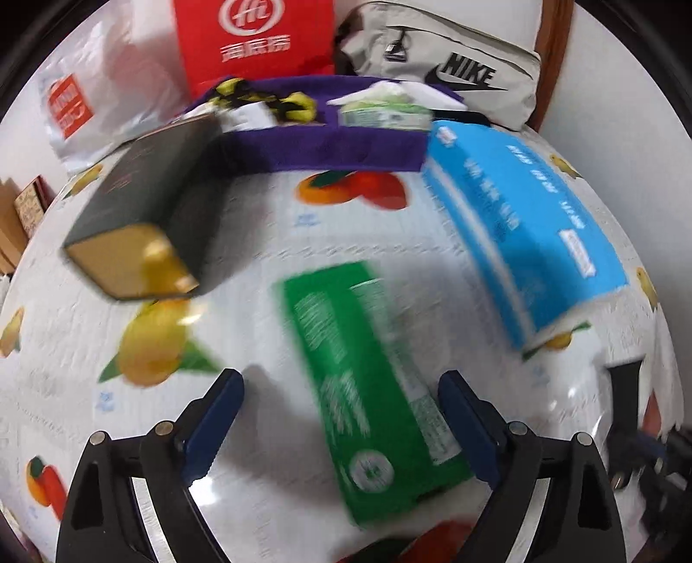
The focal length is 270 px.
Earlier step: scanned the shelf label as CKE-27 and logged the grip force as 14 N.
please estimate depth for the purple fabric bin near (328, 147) 7.1 inches.
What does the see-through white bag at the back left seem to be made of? Thin plastic
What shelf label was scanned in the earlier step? CKE-27
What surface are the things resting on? They are on a table with a white covering printed with colourful fruit.
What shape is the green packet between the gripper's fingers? A flat rectangle
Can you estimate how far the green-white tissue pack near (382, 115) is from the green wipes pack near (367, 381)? 7.4 inches.
